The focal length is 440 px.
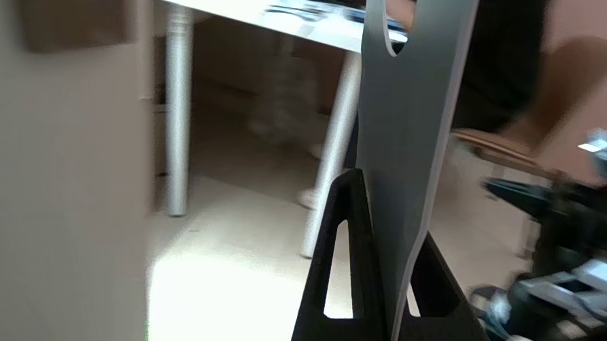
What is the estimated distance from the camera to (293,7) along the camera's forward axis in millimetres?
1170

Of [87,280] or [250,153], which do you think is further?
[250,153]

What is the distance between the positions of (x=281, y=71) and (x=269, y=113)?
189mm

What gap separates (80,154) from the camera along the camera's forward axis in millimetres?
369

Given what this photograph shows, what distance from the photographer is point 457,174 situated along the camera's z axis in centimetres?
217.4

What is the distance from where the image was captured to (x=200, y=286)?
129.7 centimetres

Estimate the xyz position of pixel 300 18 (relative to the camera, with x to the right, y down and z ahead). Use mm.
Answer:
(-5, -361, 1088)

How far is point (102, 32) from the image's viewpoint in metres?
0.319

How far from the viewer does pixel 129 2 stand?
1.073 feet

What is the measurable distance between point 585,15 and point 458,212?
3.169 feet

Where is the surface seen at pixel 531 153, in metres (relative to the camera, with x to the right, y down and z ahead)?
(0.842, -0.061, 1.595)

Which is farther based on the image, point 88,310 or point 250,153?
point 250,153

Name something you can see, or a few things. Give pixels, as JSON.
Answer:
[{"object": "sign", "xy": [415, 73]}]

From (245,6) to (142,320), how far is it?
80.6 cm

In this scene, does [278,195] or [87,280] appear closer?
[87,280]

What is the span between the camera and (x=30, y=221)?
1.153 feet

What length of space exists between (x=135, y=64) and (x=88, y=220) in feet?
0.474

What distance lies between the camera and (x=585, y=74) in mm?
1446
